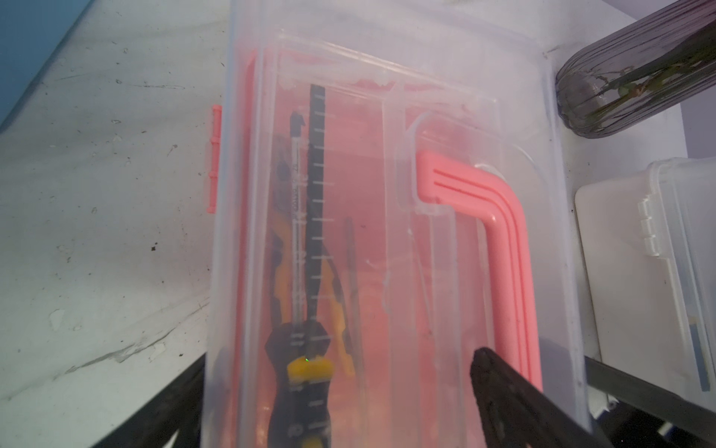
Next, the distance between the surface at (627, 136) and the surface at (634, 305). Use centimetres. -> 24.2 centimetres.
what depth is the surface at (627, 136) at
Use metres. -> 0.354 metres.
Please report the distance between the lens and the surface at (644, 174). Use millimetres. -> 234 millimetres.
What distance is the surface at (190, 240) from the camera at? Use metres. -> 0.168 metres.
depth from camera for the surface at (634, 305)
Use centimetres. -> 25.0 centimetres.
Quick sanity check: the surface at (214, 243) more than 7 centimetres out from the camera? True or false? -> True.
